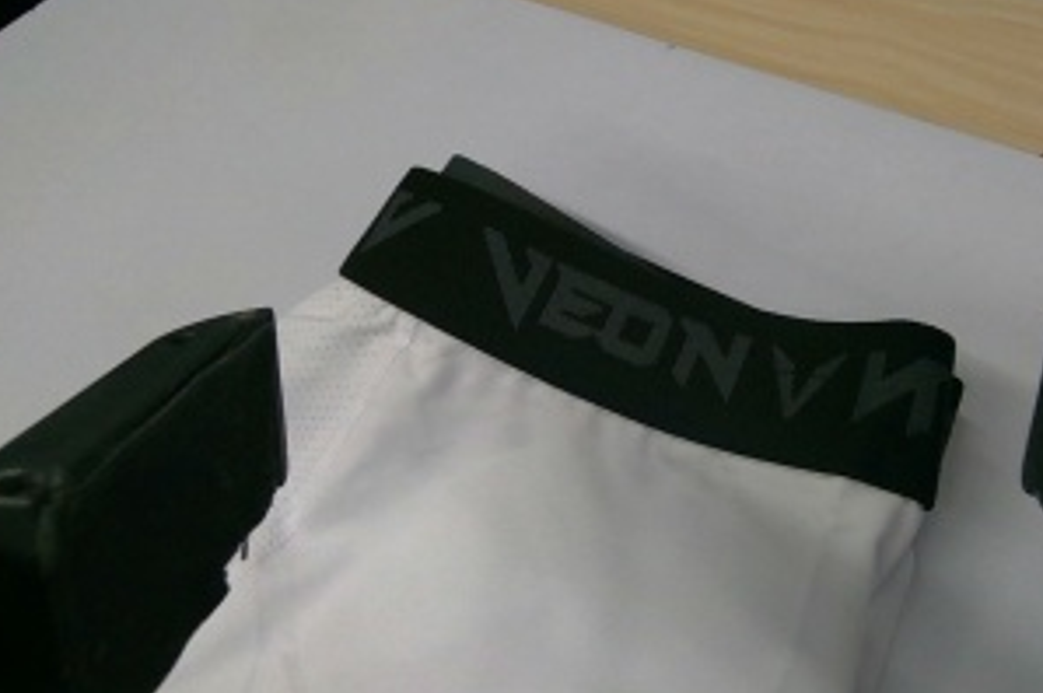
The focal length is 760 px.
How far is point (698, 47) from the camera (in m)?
0.317
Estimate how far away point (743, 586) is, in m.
0.155
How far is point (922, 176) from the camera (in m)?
0.220
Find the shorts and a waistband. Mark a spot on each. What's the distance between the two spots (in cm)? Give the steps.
Shorts: pixel (607, 495), depth ≈ 17.1 cm
Waistband: pixel (806, 393), depth ≈ 16.1 cm
Gap across the image ≈ 4.8 cm
Depth gap = 17.1 - 16.1 = 1.0 cm
Total distance = sqrt(gap across the image^2 + depth gap^2) = sqrt(4.8^2 + 1.0^2) = 4.9 cm
